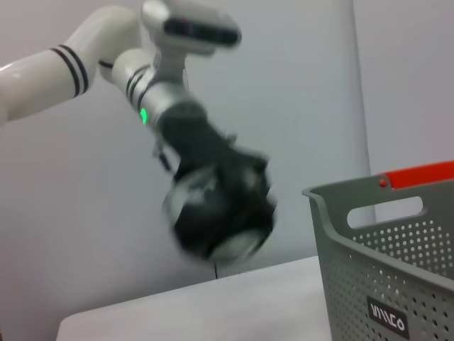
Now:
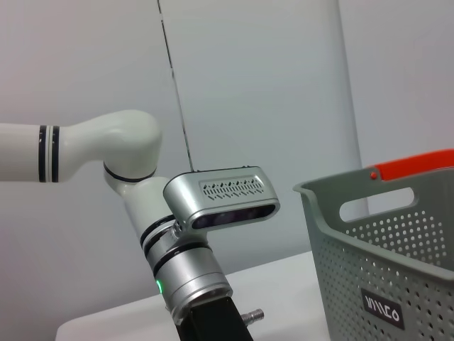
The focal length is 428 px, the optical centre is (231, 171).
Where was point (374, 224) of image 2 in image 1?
[382, 231]
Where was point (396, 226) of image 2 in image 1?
[403, 235]
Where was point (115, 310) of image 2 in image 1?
[119, 305]
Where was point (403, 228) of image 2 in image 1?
[410, 237]
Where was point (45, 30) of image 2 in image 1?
[61, 25]
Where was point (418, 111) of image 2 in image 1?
[430, 120]
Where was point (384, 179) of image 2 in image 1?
[394, 187]
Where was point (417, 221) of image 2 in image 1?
[425, 230]
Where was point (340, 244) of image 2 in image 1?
[347, 250]
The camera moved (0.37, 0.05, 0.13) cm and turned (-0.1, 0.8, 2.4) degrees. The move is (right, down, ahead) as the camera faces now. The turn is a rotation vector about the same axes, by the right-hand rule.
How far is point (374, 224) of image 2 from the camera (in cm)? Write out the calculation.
Same point in image 1: (382, 231)
Lens distortion: small
Without the rotation = (382, 231) rotated by (0.1, -0.8, -2.4) degrees = (378, 224)
Disparity in x = 378 - 374 = 4 px, too small to triangulate
Depth by eye ≈ 56.8 cm
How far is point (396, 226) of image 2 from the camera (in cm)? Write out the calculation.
Same point in image 1: (403, 235)
Lens distortion: small
Without the rotation = (403, 235) rotated by (0.1, -0.8, -2.4) degrees = (399, 227)
Disparity in x = 399 - 396 = 3 px, too small to triangulate
Depth by eye ≈ 57.4 cm
